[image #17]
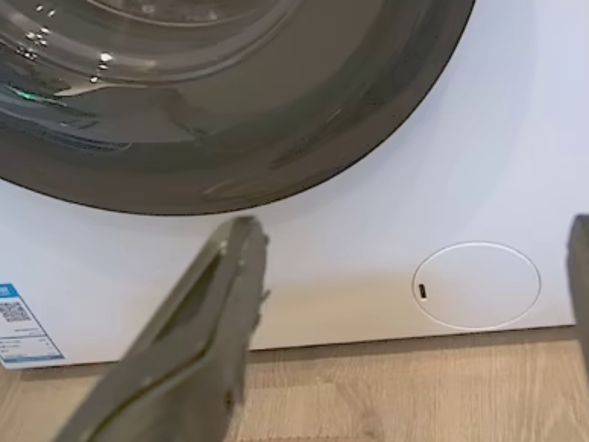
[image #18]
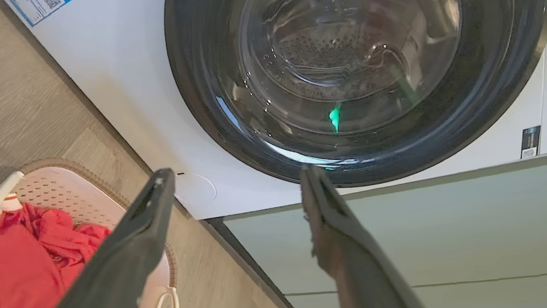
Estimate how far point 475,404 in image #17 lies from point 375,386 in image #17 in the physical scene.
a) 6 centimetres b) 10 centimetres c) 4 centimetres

b

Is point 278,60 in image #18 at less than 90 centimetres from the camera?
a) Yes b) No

a

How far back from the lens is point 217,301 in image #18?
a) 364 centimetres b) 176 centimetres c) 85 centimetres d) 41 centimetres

c

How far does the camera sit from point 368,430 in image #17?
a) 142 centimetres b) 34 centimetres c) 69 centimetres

c

